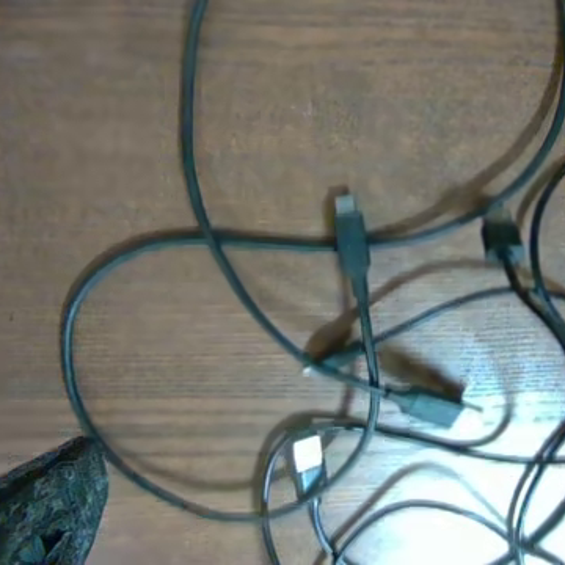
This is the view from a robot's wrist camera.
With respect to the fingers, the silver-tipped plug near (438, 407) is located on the right.
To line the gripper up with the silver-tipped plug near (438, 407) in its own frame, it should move 3.5 cm to the right and 6.8 cm down.
